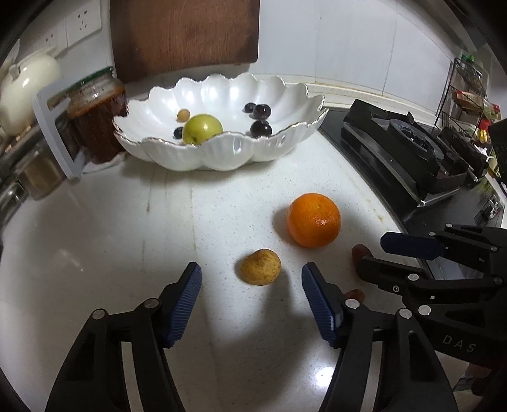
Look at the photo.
Question: Is the small tan fruit located at (259,269)'s width under 6 centimetres? Return a boolean.
Answer: true

Question: In terms of distance to the camera, which is greater: the small tan fruit located at (259,269) or the green fruit located at (199,127)?
Answer: the green fruit

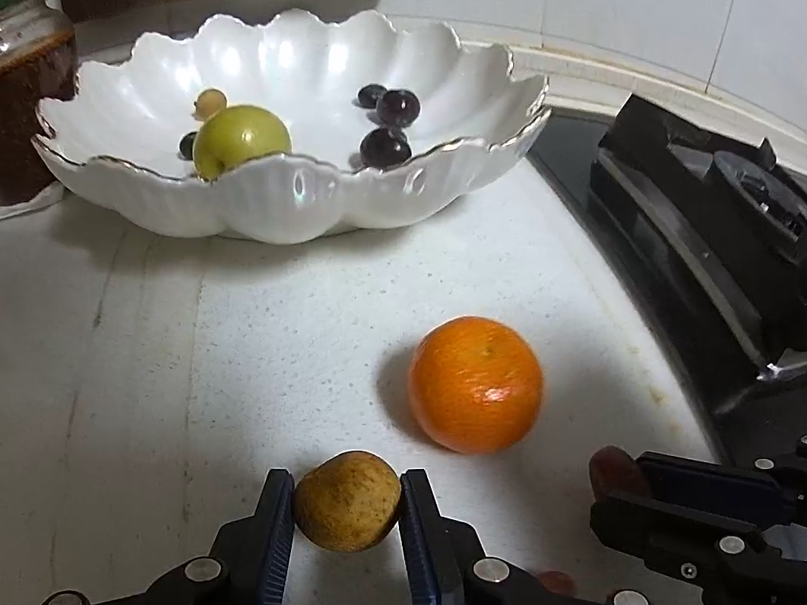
Question: In terms of distance to the camera, which is greater: the small tan fruit located at (349,500) or the green fruit located at (238,133)?
Answer: the green fruit

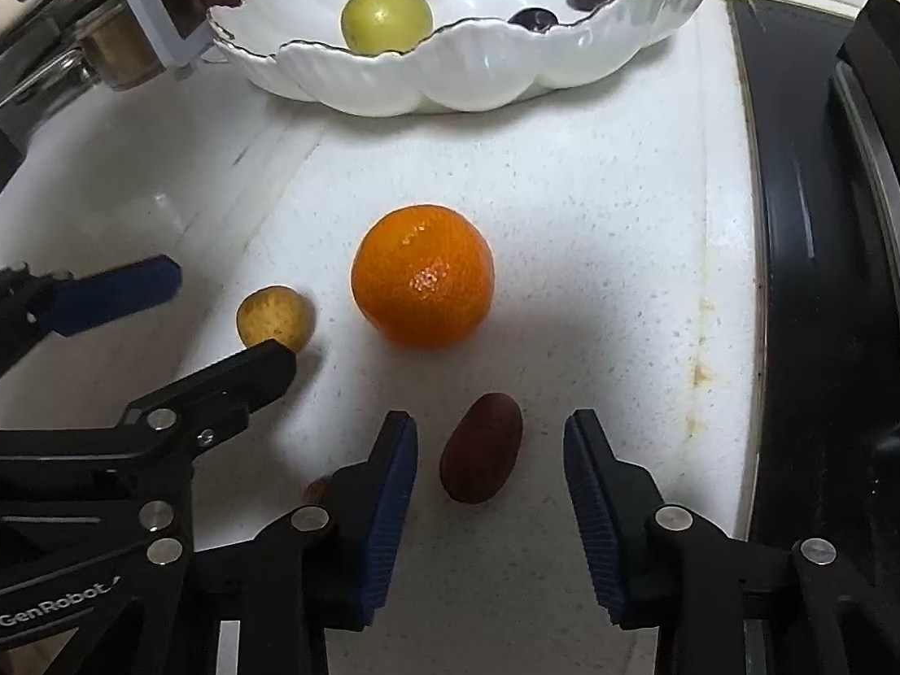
Question: In terms of distance to the camera, which is greater: the dark red oblong fruit located at (480,454) or the small tan fruit located at (277,314)?
Answer: the small tan fruit

